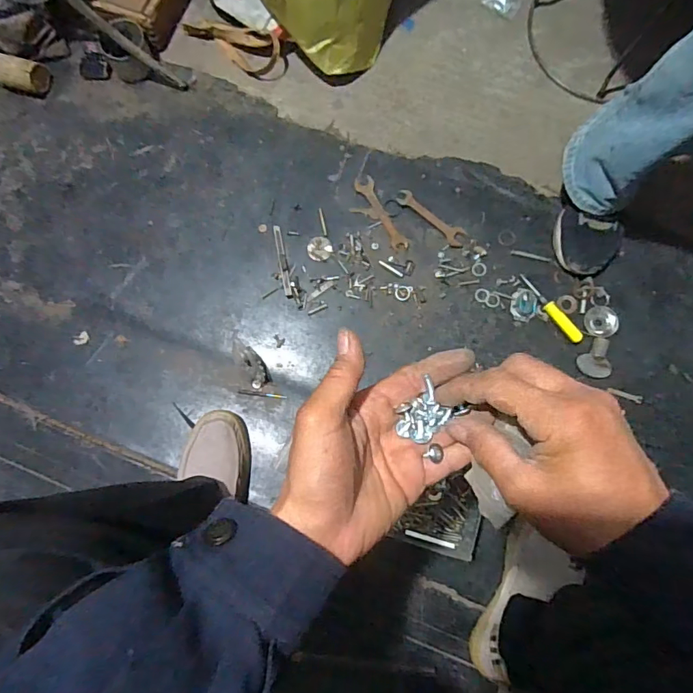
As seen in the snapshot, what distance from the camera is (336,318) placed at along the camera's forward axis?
70.7 centimetres

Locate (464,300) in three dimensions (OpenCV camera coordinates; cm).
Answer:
(17.7, -6.9, 72.5)

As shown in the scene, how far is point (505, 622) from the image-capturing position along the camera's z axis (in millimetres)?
579

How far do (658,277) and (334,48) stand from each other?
596mm

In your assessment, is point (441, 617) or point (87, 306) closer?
point (441, 617)

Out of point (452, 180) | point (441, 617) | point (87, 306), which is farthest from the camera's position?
point (452, 180)

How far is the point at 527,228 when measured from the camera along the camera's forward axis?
0.747 metres

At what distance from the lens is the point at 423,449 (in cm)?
31.5

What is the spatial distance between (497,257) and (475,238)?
4.6 centimetres

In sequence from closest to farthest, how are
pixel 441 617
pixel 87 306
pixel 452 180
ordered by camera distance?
pixel 441 617
pixel 87 306
pixel 452 180

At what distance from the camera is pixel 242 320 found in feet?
2.297

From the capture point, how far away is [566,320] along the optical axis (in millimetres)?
707

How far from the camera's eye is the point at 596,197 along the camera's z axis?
0.665 metres

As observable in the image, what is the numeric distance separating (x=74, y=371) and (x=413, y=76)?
70.9cm

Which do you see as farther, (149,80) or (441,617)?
(149,80)

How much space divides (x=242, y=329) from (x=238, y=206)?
20.0 centimetres

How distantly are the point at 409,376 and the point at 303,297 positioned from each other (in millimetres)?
417

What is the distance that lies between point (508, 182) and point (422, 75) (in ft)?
0.731

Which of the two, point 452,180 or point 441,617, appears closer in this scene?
point 441,617

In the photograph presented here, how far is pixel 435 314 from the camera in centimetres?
72.1

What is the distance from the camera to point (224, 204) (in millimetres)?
736

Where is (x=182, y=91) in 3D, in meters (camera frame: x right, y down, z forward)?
(-0.268, -0.416, 0.762)

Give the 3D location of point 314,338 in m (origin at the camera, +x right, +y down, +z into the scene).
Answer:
(-0.049, -0.011, 0.702)
